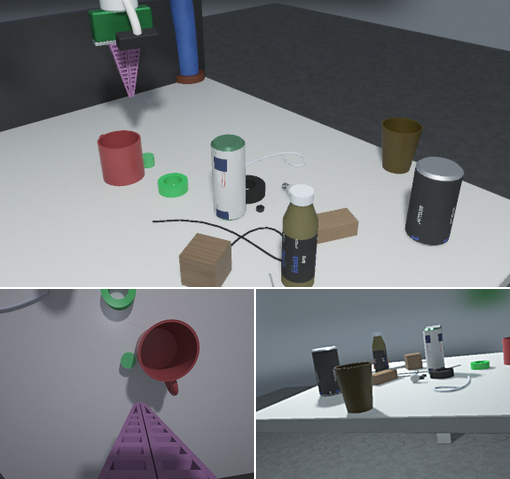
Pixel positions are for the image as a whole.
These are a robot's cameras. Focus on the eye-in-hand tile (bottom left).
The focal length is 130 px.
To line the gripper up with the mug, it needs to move 2.4 inches right.
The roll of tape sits 7.8 inches from the camera.
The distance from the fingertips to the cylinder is 4.7 inches.
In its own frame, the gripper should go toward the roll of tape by 0.9 inches left and 4.4 inches up.
